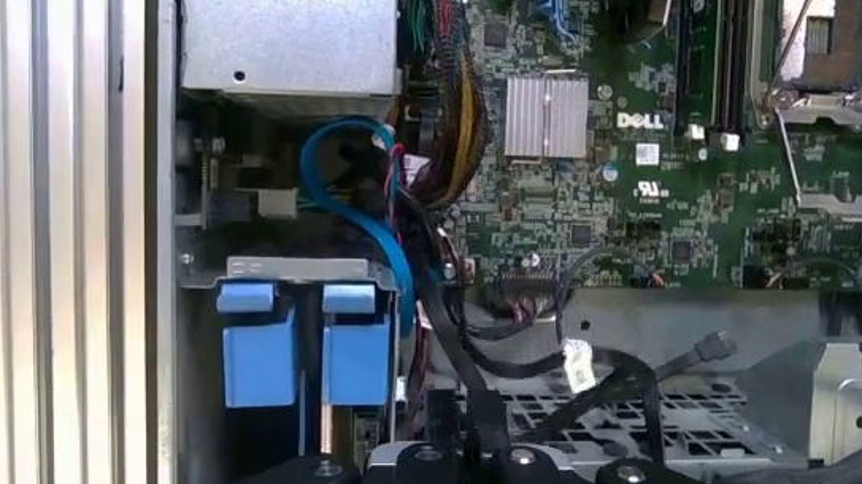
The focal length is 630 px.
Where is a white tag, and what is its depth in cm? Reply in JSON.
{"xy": [577, 351], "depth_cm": 25.1}
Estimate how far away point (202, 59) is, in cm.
18.2
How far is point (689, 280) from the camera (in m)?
0.350
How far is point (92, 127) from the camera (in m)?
0.340
